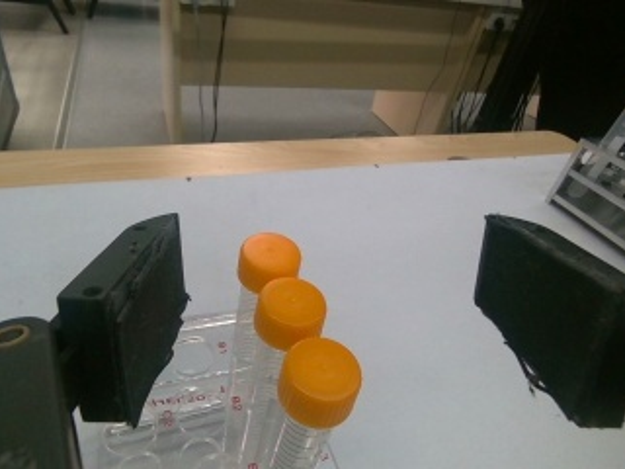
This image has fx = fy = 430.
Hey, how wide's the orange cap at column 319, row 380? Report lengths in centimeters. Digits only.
1.9
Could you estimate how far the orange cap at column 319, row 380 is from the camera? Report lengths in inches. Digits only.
4.1
